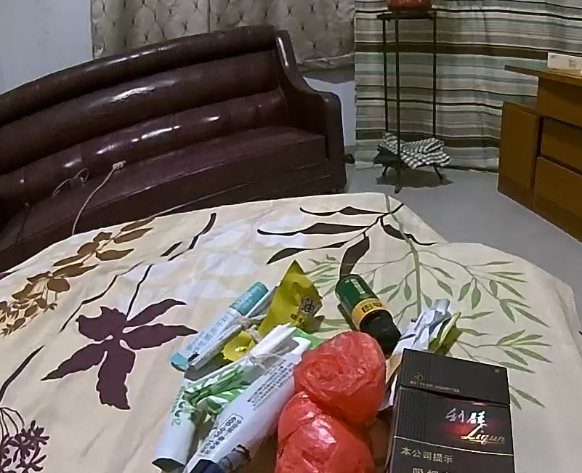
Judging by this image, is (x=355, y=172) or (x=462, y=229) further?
(x=355, y=172)

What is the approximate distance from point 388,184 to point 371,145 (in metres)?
0.389

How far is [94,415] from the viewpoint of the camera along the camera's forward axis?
0.847 feet

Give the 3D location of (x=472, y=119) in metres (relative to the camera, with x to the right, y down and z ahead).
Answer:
(0.984, -0.709, 2.357)

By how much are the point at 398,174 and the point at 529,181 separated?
28.25 inches

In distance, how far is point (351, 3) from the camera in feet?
8.265

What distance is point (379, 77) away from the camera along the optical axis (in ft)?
8.284

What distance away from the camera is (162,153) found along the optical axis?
2.305 meters

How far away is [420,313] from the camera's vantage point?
0.297 meters

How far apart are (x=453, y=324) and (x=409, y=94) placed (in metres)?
2.349

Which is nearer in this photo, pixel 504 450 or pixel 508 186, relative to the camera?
pixel 504 450

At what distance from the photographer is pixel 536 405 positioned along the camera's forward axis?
0.199 meters

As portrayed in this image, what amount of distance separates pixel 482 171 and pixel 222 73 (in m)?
1.623

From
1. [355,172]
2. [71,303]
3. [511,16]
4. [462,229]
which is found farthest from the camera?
[355,172]

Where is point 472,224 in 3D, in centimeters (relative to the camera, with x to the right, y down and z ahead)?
(77.9, -6.9, 183.4)

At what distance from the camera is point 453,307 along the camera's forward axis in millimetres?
296

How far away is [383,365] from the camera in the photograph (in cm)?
19.6

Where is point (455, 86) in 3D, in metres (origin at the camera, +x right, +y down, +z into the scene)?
(0.867, -0.892, 2.325)

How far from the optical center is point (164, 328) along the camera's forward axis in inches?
13.04

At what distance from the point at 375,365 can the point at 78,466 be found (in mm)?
187

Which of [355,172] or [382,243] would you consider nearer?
[382,243]

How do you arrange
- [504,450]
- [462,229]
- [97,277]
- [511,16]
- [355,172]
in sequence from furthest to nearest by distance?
[355,172], [511,16], [462,229], [97,277], [504,450]

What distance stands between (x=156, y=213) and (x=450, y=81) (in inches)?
66.49
